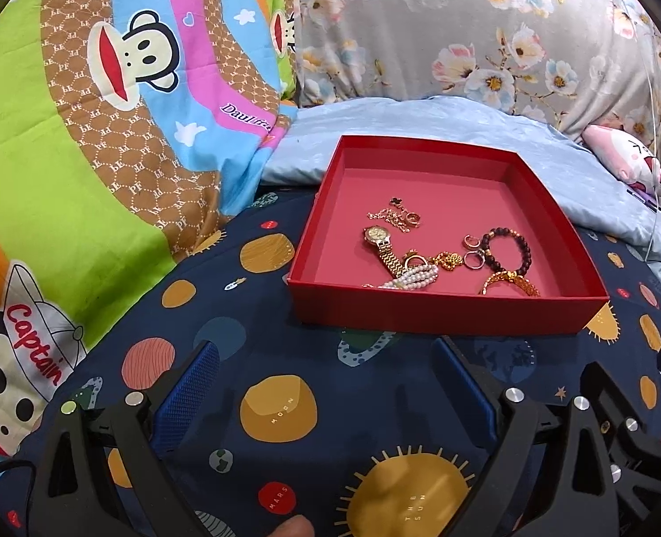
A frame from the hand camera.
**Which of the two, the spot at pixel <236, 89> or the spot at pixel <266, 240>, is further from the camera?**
The spot at pixel <236, 89>.

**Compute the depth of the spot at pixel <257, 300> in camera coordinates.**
About 21.2cm.

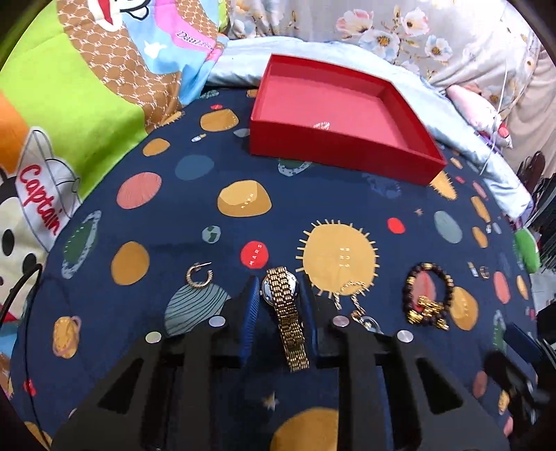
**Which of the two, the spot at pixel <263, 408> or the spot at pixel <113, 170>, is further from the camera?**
The spot at pixel <113, 170>.

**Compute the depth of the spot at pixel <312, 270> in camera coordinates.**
About 14.9cm.

